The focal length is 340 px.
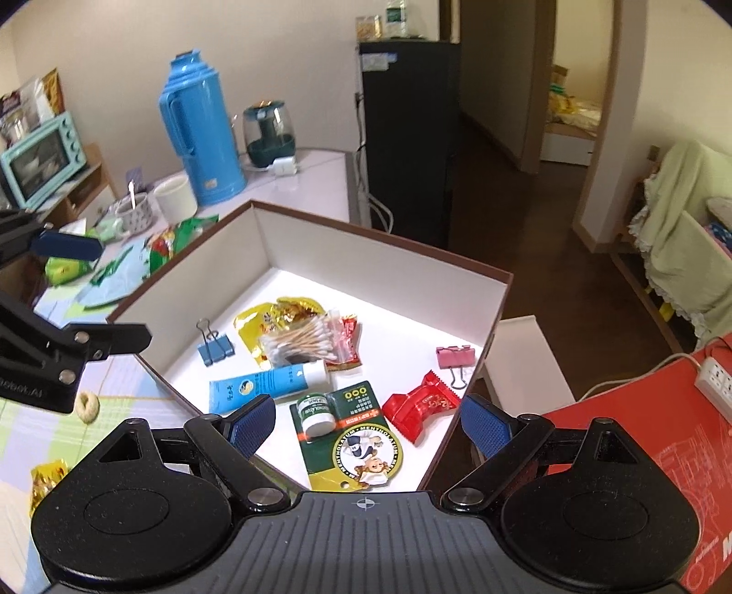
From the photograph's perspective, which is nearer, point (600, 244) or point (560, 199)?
point (600, 244)

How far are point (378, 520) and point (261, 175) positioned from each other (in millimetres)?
849

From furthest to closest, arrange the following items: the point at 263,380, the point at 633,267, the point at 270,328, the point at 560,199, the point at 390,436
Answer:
the point at 560,199 → the point at 633,267 → the point at 270,328 → the point at 263,380 → the point at 390,436

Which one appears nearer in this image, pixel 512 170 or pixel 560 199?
pixel 560 199

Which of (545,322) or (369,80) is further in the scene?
(545,322)

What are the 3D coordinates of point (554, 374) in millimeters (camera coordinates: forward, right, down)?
(828, 516, 158)

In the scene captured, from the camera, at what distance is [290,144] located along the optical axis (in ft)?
2.48

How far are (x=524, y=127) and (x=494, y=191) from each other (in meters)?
0.68

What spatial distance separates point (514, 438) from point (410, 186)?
1.10m

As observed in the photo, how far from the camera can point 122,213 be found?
620 mm

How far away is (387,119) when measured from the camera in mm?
886

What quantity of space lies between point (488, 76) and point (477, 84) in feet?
0.95

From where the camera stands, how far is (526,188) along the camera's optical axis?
218.3 cm

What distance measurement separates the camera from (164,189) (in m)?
0.61

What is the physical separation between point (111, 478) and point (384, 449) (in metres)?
0.28

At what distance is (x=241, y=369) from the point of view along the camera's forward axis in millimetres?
383

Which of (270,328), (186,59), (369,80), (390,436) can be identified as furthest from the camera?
(369,80)

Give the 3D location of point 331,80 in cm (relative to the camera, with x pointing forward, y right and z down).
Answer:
(102.6, -12.4, -86.3)

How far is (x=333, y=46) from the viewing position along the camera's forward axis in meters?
0.92

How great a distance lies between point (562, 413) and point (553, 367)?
492 millimetres

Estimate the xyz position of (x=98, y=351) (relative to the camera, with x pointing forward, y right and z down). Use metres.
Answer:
(0.130, -0.132, 0.017)

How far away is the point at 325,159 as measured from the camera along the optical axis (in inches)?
31.36

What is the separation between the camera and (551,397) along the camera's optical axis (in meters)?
0.79
